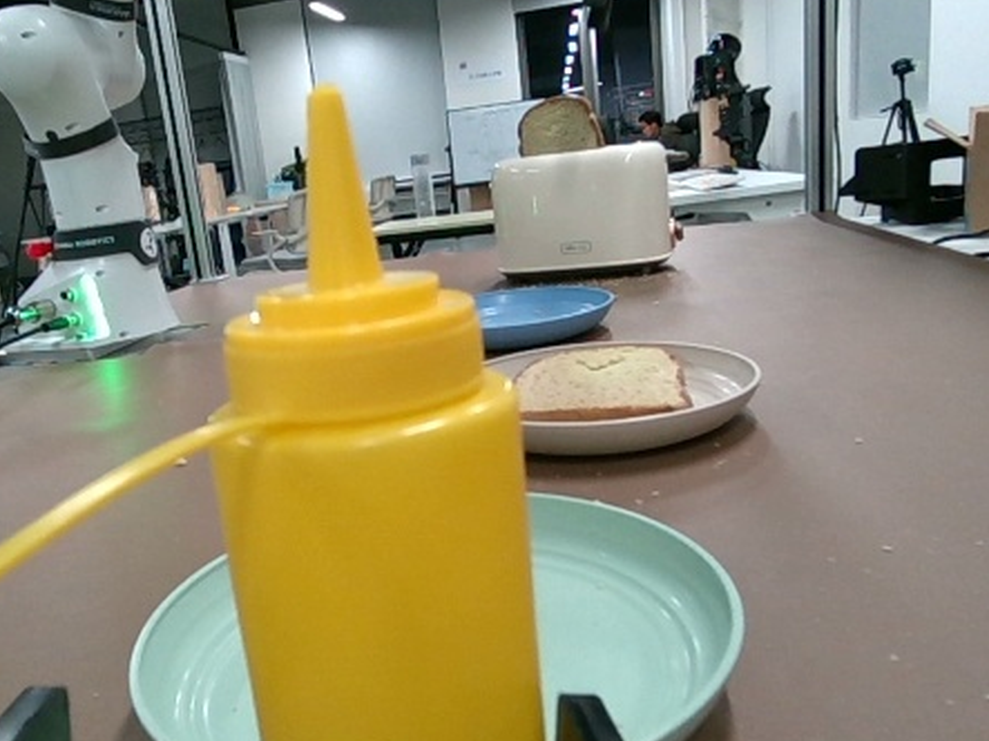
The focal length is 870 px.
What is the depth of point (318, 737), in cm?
12.2
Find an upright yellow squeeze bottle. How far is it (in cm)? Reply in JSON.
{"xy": [376, 594], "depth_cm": 11.3}
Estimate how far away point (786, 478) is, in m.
0.421
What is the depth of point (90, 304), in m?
1.038
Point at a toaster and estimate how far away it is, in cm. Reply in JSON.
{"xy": [581, 204], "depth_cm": 111.6}
